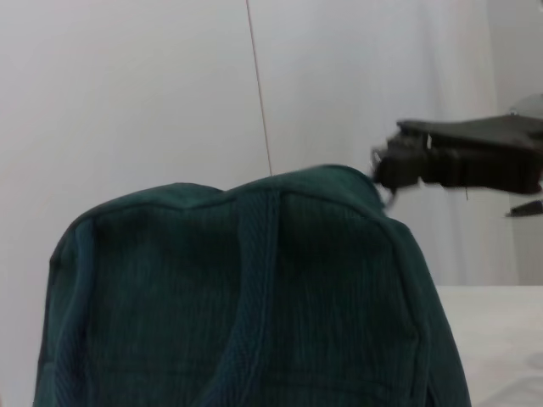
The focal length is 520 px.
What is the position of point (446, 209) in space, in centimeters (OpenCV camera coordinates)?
(37.4, 0.8, 107.6)

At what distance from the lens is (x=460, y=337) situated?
0.579 metres

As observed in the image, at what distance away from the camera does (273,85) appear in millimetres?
682

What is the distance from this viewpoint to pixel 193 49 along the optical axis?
0.580 meters

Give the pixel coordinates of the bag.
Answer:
(255, 298)

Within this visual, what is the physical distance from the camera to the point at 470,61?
124.7 cm

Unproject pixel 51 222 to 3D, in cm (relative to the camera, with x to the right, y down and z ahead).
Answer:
(-18.4, 1.4, 44.7)

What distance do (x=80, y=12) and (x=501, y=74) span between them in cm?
121.3

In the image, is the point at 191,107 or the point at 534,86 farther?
the point at 534,86

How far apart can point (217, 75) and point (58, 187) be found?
0.239 meters

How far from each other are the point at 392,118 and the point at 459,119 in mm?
319

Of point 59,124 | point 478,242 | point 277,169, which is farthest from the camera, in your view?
point 478,242

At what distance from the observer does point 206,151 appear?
586 millimetres

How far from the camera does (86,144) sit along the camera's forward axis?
47.5cm

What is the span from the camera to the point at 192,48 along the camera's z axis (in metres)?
0.580

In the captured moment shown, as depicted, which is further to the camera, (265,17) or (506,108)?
(506,108)

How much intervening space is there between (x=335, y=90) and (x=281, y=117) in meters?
0.147

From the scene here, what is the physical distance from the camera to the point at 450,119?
1116 mm
